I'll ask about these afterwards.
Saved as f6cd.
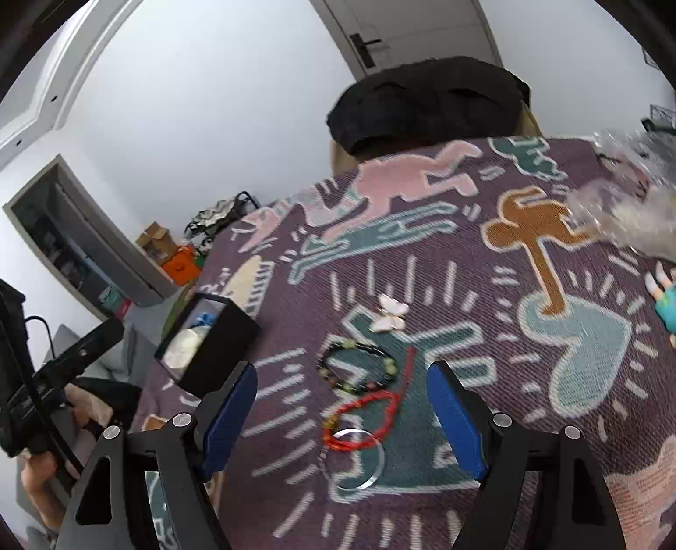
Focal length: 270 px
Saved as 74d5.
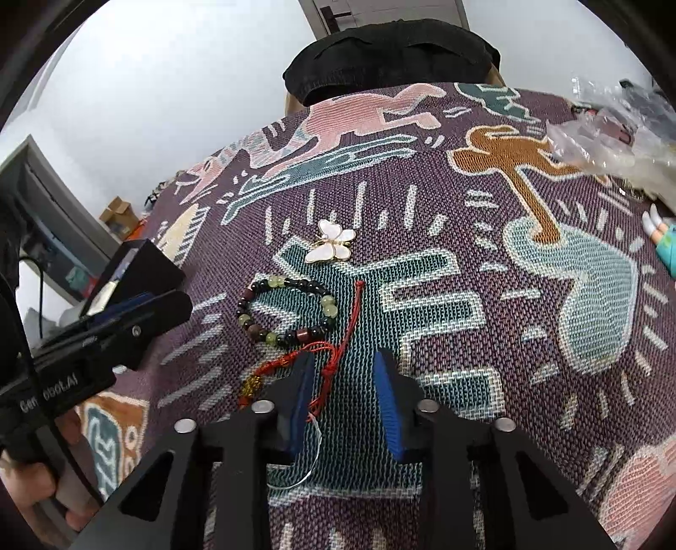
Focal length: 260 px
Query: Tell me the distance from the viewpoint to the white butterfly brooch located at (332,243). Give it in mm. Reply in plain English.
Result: Looking through the camera, the white butterfly brooch located at (332,243) is about 181 millimeters away.
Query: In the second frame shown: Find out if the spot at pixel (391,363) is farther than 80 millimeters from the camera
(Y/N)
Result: Y
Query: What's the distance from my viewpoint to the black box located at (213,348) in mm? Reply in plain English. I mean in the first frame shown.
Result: Seen from the camera, the black box located at (213,348) lies at a depth of 267 millimeters.
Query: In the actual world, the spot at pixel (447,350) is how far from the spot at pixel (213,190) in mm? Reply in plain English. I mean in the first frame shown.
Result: The direct distance between the spot at pixel (447,350) and the spot at pixel (213,190) works out to 2105 millimeters.
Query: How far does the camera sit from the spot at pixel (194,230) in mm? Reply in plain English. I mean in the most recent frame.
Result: In camera coordinates, the spot at pixel (194,230) has a depth of 288 millimeters.
